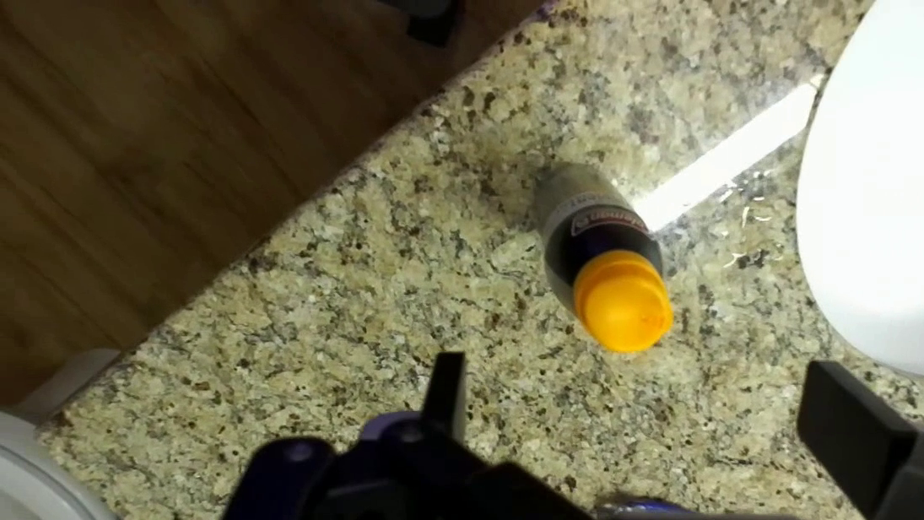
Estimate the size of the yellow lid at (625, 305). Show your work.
Physical size ≈ 3.8 cm
Edge pixels: (592, 259), (653, 343)
Size in pixels = √((653 - 592)² + (343 - 259)²) = 104 px
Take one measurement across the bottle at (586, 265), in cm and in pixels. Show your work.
Physical size ≈ 4.6 cm
Edge pixels: (553, 287), (646, 227)
Size in pixels = √((646 - 553)² + (287 - 227)²) = 111 px
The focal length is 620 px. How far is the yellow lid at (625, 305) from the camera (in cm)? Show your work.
Distance = focal length × physical size / size in pixels = 620 × 3.8 / 104 = 22.7 cm
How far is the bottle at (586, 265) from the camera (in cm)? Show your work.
Distance = focal length × physical size / size in pixels = 620 × 4.6 / 111 = 25.7 cm
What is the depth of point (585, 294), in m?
0.224
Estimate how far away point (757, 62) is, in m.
0.375
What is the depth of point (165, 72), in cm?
117.2
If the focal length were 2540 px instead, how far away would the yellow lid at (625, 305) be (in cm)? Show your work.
Distance = focal length × physical size / size in pixels = 2540 × 3.8 / 104 = 92.8 cm
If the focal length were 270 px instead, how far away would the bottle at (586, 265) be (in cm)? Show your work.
Distance = focal length × physical size / size in pixels = 270 × 4.6 / 111 = 11.2 cm
